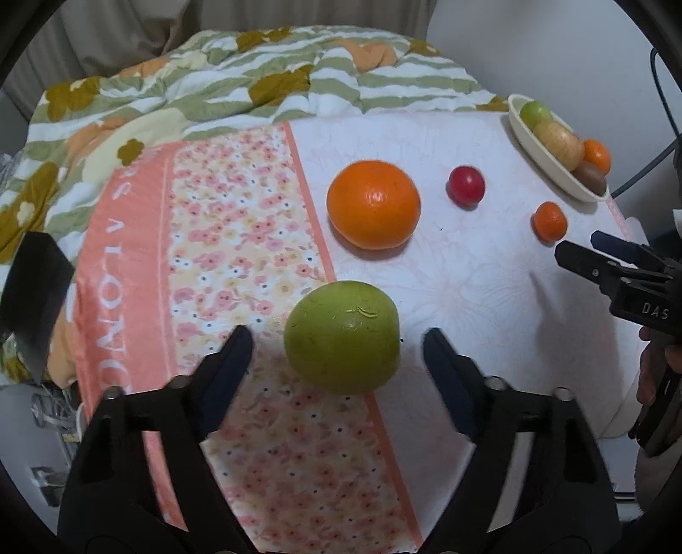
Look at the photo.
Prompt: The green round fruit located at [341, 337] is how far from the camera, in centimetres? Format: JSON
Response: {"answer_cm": 10}

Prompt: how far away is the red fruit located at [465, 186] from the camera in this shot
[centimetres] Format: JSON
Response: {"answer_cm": 18}

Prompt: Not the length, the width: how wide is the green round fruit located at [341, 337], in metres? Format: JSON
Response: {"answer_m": 0.05}

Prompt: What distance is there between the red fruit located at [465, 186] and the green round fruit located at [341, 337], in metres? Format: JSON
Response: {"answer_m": 0.15}

